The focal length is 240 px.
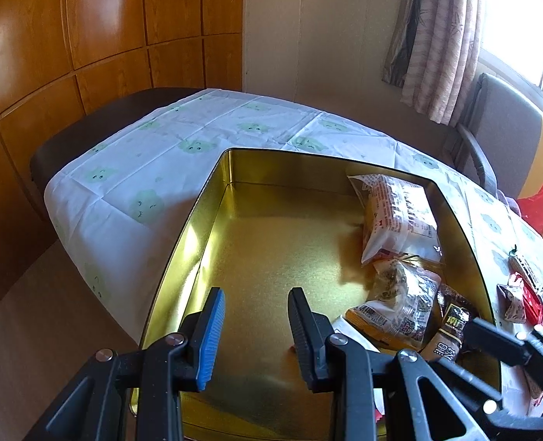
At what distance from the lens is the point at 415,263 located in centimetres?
20.9

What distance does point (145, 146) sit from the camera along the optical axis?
1.240 ft

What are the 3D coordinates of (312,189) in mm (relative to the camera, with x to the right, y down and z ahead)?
(52, -40, 299)

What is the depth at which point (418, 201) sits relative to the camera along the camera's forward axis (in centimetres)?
21.8

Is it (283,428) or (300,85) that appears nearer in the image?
(283,428)

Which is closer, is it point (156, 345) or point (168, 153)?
point (156, 345)

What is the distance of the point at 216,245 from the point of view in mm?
236

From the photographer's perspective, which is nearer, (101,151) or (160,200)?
(160,200)

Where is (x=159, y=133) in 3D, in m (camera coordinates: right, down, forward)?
(-0.220, -0.175, 0.414)

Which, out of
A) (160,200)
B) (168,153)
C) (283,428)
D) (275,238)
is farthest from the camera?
(168,153)

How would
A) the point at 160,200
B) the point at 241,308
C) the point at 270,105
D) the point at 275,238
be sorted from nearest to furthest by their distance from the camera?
the point at 241,308 < the point at 275,238 < the point at 160,200 < the point at 270,105

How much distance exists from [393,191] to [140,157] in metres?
0.378

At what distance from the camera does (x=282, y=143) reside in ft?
1.266

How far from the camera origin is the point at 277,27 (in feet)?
3.839

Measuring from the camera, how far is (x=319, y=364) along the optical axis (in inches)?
2.73

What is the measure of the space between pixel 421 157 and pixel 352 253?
1.109 feet

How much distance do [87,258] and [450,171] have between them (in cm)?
65.5

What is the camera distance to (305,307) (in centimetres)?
10.2

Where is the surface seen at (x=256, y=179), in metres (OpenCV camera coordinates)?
(-0.019, -0.051, 0.295)

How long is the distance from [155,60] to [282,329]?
1278 mm

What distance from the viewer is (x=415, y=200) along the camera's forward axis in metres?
0.217

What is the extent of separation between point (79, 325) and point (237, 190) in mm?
871

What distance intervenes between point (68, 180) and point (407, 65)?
142.1 cm
